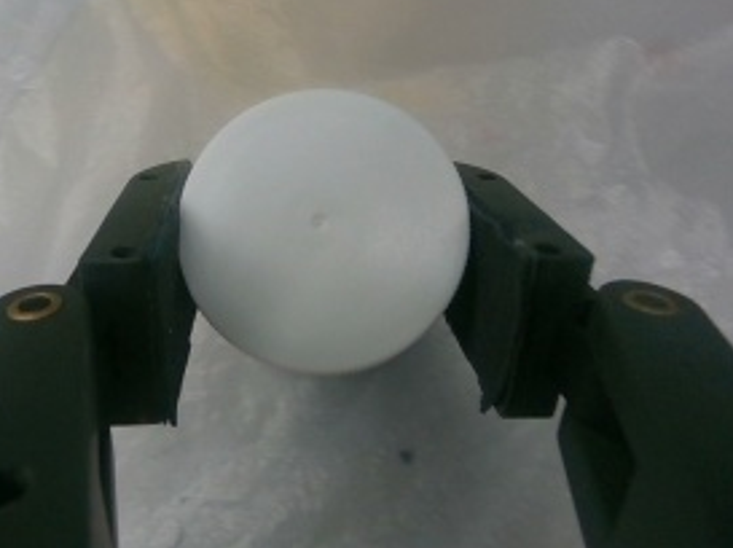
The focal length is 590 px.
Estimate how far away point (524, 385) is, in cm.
8.2
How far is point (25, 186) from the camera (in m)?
0.18
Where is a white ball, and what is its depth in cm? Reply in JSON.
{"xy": [323, 232], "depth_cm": 8.2}
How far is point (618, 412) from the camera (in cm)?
6.3
